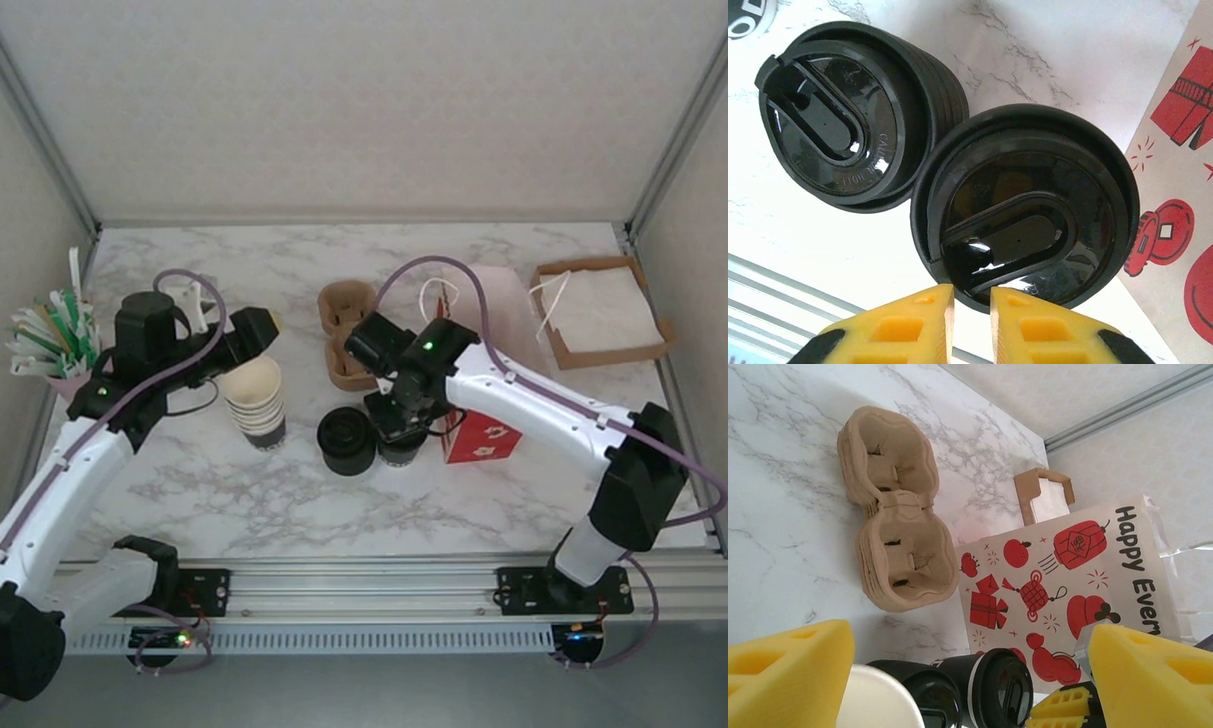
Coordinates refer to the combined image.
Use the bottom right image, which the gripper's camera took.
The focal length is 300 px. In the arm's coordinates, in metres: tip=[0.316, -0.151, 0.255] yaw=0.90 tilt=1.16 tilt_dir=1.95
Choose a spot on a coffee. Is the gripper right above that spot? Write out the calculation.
Coffee: at (993, 686)
Going straight down, the gripper lands at: (752, 652)
Offset right in the picture ≈ 0.178 m
Offset up in the picture ≈ -0.025 m
Picture right, in the arm's axes = (cos(yaw), sin(yaw)) = (cos(0.90), sin(0.90)) = (0.622, 0.783)
Picture up, in the arm's axes = (-sin(yaw), cos(yaw)) = (-0.783, 0.622)
Move = offset right × picture right + offset up × picture up = 0.178 × (0.622, 0.783) + (-0.025) × (-0.783, 0.622) = (0.130, 0.124) m
New position = tip + move = (0.316, -0.151) + (0.130, 0.124) = (0.446, -0.027) m
Length of the move = √(0.130² + 0.124²) = 0.180 m
Lined up (within 0.02 m)? 0.180 ≥ 0.02, so no
